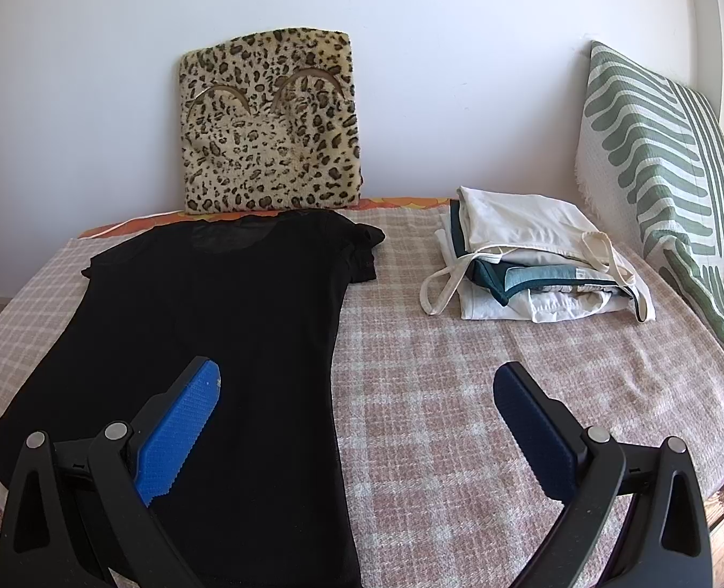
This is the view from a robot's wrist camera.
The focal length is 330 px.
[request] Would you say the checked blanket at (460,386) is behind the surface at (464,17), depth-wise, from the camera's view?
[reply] no
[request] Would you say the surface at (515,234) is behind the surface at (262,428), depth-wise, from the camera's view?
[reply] yes
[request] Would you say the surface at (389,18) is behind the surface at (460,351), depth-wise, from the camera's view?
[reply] yes
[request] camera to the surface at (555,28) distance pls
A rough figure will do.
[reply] approx. 461 millimeters
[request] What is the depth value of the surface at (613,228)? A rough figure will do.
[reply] approx. 540 millimeters
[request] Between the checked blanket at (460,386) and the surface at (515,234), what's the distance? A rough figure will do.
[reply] approx. 199 millimeters
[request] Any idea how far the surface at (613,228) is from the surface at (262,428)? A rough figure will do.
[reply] approx. 718 millimeters
